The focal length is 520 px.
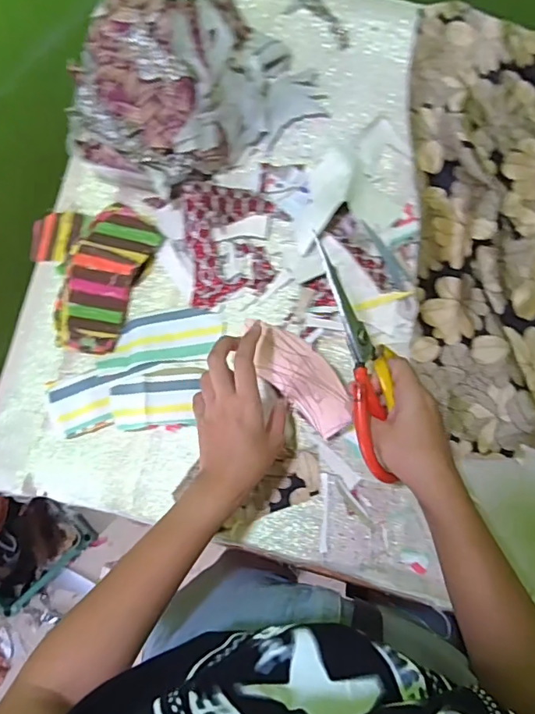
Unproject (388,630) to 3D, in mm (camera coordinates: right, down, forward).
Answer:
(107, 243, 432)

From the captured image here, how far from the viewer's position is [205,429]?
44.2 cm

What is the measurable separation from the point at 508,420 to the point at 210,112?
15.98 inches

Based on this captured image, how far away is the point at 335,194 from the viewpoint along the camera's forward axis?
0.532m

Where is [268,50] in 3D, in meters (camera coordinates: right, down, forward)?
(0.000, -0.307, 0.584)

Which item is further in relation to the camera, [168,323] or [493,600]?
[168,323]

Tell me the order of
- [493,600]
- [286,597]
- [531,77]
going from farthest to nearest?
[531,77]
[286,597]
[493,600]

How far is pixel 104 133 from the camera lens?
1.696 ft

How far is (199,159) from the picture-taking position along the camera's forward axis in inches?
21.21

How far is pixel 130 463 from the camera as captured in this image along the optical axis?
1.702 ft

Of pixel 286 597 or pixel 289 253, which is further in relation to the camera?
pixel 289 253

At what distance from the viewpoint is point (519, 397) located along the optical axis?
1.634 feet

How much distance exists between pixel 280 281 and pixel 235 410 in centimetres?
17.6

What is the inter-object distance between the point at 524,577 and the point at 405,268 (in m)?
0.326

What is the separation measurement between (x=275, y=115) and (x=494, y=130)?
0.737ft

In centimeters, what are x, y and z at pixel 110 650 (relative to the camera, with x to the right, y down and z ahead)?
(-10.6, 19.8, 32.4)

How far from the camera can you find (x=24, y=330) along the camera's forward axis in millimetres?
541

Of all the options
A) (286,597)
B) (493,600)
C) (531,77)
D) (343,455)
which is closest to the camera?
(493,600)

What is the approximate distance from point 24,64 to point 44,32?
0.155 feet

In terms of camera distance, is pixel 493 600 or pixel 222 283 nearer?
pixel 493 600

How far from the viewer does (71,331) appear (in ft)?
1.720

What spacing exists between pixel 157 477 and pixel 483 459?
32.4 cm

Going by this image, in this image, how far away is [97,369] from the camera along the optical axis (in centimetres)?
52.3
